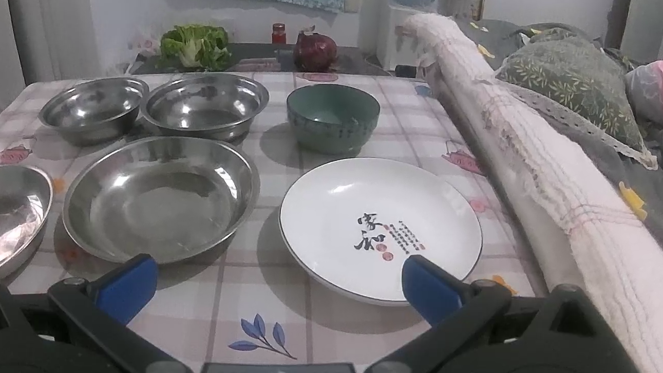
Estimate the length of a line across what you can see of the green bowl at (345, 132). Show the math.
True size ≈ 10.4 cm
Edges: (288, 119), (378, 119)
Size in pixels = 378 - 288 = 90 px
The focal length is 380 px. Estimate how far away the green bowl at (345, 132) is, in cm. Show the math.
Depth = focal length * true size / size in pixels = 380 * 10.4 / 90 = 43.9 cm
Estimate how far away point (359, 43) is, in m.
2.167
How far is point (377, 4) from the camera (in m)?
2.011
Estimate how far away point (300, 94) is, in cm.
48.6
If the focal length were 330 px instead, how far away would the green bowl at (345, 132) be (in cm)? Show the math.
Depth = focal length * true size / size in pixels = 330 * 10.4 / 90 = 38.1 cm
